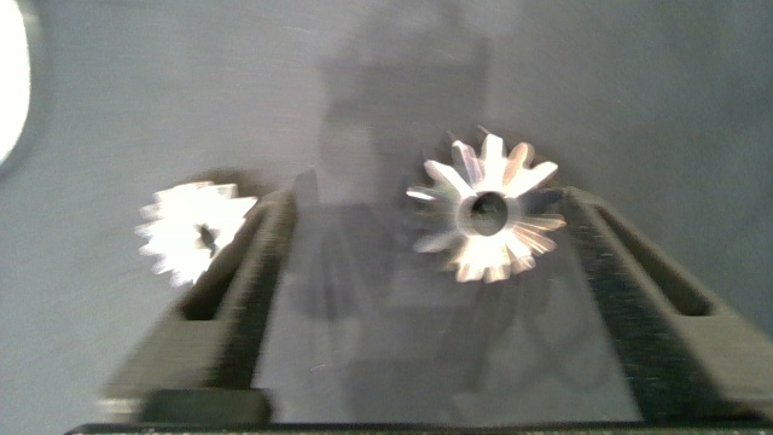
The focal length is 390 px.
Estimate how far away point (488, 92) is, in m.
0.140
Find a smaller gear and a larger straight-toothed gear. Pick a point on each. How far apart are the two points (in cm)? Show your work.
Smaller gear: at (197, 212), depth: about 13.7 cm
Larger straight-toothed gear: at (492, 237), depth: about 13.2 cm
Difference across the image: about 10.2 cm
Depth difference = 13.7 - 13.2 = 0.5 cm
Distance = sqrt(difference across the image^2 + depth difference^2) = sqrt(10.2^2 + 0.5^2) = 10.2 cm
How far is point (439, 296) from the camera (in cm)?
16.9
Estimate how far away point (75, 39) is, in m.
0.142
